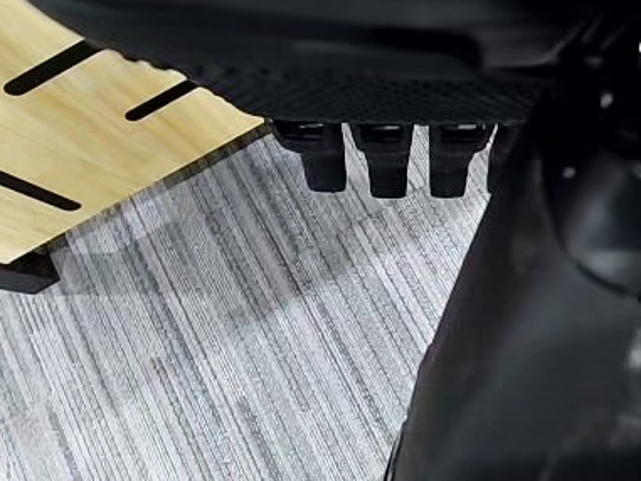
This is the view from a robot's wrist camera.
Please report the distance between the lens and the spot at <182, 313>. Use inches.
Approx. 26.4 in
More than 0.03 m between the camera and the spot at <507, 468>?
Yep
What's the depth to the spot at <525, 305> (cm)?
Approx. 5.0 cm
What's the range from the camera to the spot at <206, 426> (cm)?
Approx. 63.1 cm
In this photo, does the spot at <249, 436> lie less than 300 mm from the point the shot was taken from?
Nope
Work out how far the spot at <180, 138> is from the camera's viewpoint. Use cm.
Approx. 57.5 cm
